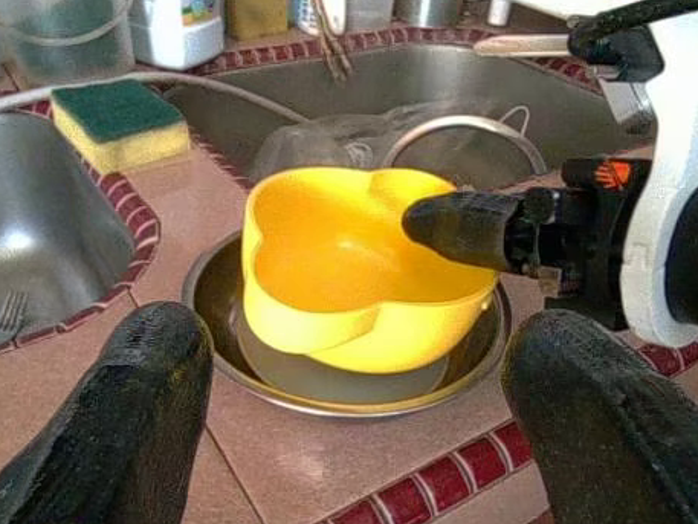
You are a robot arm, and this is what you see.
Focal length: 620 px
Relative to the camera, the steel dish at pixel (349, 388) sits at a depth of 25.3cm.
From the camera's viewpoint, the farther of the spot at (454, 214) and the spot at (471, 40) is the spot at (471, 40).
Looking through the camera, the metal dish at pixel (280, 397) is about 23.9cm away.
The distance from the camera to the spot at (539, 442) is 9.4cm.
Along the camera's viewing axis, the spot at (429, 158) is 66.8cm out.
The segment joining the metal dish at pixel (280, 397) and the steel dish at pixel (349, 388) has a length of 3.0cm.
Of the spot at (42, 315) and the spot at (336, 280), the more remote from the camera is the spot at (42, 315).
